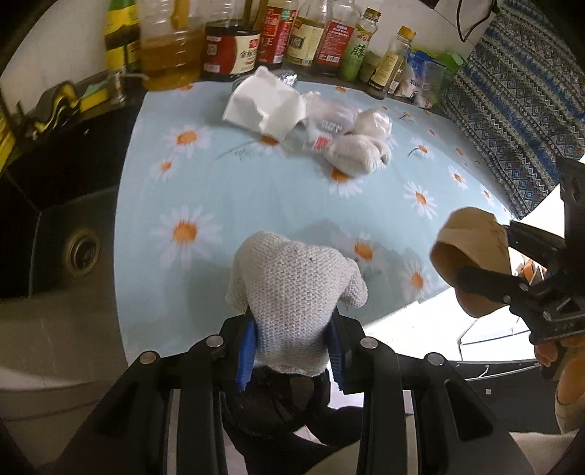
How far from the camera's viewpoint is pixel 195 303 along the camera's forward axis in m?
0.166

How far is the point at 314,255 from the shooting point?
9.8 centimetres

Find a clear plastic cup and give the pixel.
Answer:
(329,122)

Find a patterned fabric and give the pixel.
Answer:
(512, 95)

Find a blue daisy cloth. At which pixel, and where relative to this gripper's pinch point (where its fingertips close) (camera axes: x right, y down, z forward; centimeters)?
[227,190], offset (-6.7, -8.9, 8.6)

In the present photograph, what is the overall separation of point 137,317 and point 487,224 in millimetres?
292

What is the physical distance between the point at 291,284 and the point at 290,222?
0.132 metres

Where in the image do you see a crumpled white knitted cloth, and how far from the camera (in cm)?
(292,288), 9.1 cm

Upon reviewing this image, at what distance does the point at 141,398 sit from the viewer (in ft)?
0.146

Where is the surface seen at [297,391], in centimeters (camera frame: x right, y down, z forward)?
(1.0, 39.2, 50.9)

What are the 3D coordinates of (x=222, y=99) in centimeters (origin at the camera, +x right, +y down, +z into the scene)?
(-11.1, -22.5, 28.4)

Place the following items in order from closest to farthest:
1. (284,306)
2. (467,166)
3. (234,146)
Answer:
1. (284,306)
2. (234,146)
3. (467,166)

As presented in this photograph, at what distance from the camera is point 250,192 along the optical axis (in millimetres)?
222

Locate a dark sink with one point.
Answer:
(69, 234)

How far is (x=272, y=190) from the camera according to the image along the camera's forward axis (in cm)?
22.9

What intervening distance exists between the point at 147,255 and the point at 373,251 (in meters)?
0.220

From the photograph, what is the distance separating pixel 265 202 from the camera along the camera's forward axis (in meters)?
0.221

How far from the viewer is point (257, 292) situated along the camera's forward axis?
0.320ft

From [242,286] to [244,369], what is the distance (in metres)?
0.045

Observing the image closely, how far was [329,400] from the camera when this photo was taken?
1.410 ft

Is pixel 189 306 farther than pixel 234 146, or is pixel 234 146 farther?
pixel 234 146

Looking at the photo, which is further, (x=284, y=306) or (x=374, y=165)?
(x=374, y=165)
